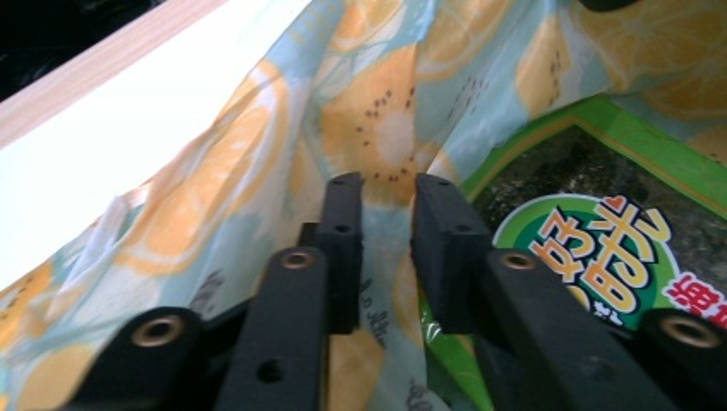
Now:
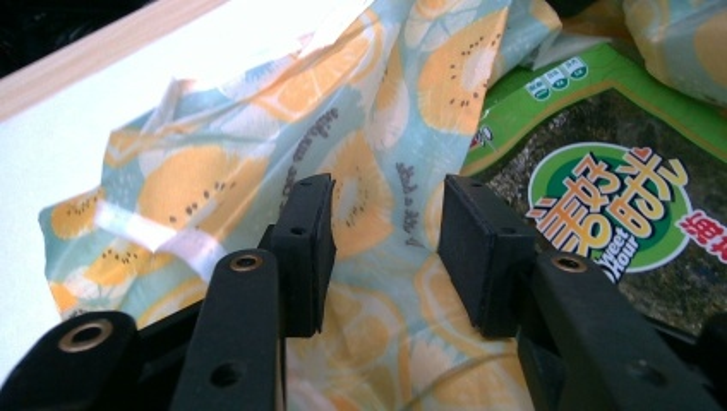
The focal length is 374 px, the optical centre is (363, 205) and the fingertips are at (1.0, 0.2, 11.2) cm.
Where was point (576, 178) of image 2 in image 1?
[544, 241]
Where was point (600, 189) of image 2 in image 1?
[572, 252]
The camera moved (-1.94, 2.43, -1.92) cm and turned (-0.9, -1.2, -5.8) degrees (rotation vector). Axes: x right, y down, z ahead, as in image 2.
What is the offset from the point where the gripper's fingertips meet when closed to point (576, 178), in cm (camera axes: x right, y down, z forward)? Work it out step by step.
Match in image 1: (544, 241)
Lens distortion: small
Without the rotation = (544, 241) rotated by (0.9, 1.2, 5.8) degrees = (549, 254)
Shift in y = 254 − 178 = 76 px
Pixels from centre = 254 − 205 = 49 px
Depth = (focal length × move down − pixels from centre × move ahead) / shift = (374 × 2.43 − 49 × (-1.92)) / 76 = (908.82 − (-94.08)) / 76 = 1002.9 / 76 = 13.2 cm
Right of the camera = (x − centre x) × depth / focal length = (576 − 363) × 13.2 / 374 = 7.5 cm
Down from the camera = (y − centre y) × depth / focal length = (178 − 205) × 13.2 / 374 = -1.0 cm
Offset = (right, down, depth) − fingertips = (7.5, -1.0, 13.2) − (1.0, 0.2, 11.2) = (6.5, -1.2, 2.0) cm
Between the fingers? no
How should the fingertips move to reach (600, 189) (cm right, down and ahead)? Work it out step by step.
Match in image 1: (572, 252)
Lens distortion: small
Without the rotation = (572, 252) rotated by (0.9, 1.2, 5.8) degrees = (576, 268)
Shift in y = 268 − 189 = 79 px
Pixels from centre = 268 − 205 = 63 px
Depth = (focal length × move down − pixels from centre × move ahead) / shift = (374 × 2.43 − 63 × (-1.92)) / 79 = (908.82 − (-120.96)) / 79 = 1029.78 / 79 = 13.0 cm
Right of the camera = (x − centre x) × depth / focal length = (600 − 363) × 13.0 / 374 = 8.2 cm
Down from the camera = (y − centre y) × depth / focal length = (189 − 205) × 13.0 / 374 = -0.6 cm
Offset = (right, down, depth) − fingertips = (8.2, -0.6, 13.0) − (1.0, 0.2, 11.2) = (7.2, -0.8, 1.8) cm
Between the fingers? no
